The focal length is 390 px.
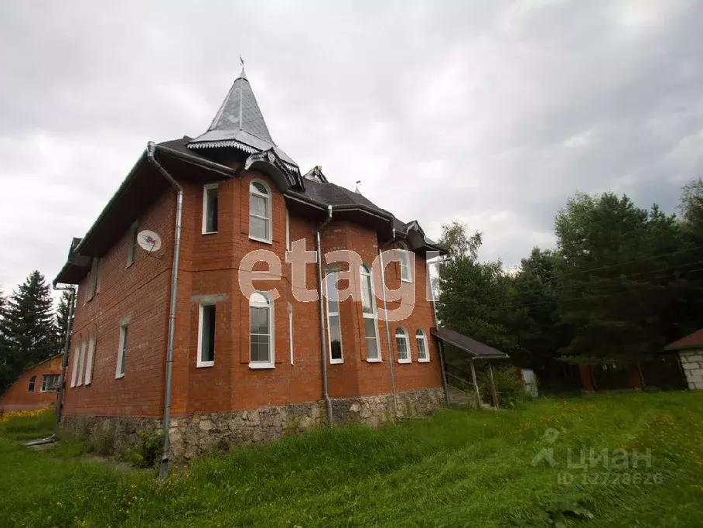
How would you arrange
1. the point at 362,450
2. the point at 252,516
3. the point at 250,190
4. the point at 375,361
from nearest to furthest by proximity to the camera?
the point at 252,516 → the point at 362,450 → the point at 250,190 → the point at 375,361

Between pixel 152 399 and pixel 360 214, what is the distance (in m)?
7.71

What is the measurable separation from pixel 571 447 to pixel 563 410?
7058 millimetres

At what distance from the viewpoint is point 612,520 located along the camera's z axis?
14.4 feet

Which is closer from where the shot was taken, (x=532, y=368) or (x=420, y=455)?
(x=420, y=455)

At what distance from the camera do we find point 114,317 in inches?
462

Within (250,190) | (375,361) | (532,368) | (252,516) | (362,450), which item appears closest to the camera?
(252,516)

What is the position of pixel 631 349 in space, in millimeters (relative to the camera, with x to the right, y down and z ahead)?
(14749, 4509, 20985)

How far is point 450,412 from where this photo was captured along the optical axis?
1337 cm

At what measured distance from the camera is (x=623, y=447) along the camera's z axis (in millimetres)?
7460

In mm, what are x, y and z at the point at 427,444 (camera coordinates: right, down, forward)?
(1653, 3965, 8599)

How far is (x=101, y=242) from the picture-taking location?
13315 mm

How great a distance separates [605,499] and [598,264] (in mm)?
21330

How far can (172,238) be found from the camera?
9.05 meters

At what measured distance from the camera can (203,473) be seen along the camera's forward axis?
22.0 ft

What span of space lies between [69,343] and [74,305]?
242 cm

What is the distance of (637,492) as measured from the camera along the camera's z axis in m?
5.23

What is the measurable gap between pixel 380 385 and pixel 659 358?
63.8 ft

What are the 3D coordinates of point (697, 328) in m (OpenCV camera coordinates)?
(18.55, 3.46, 21.42)

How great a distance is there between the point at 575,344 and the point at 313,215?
1884 centimetres

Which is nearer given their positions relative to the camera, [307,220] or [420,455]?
[420,455]

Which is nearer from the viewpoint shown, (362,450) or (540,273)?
(362,450)

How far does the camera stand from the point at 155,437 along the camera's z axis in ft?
24.3
